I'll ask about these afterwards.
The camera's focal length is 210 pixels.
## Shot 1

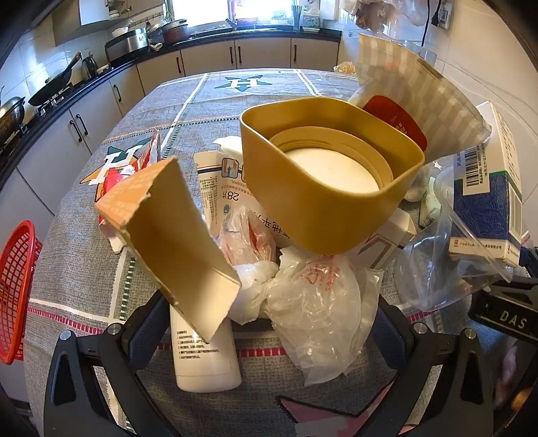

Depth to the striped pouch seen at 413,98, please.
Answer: roughly 63 millimetres
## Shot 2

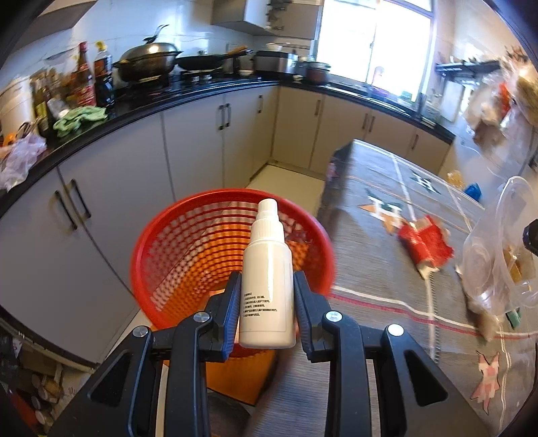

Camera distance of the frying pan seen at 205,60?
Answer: roughly 831 millimetres
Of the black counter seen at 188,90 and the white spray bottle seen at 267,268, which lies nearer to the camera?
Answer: the white spray bottle
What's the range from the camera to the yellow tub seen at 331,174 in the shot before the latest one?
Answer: roughly 83 millimetres
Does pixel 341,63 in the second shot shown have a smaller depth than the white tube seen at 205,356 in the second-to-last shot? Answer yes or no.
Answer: no
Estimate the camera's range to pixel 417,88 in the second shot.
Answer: roughly 1264 millimetres
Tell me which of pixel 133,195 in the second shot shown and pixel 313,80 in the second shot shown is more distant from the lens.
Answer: pixel 313,80 in the second shot shown
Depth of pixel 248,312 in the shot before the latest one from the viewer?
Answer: roughly 75 millimetres
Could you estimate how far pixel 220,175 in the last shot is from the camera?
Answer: roughly 1107 millimetres
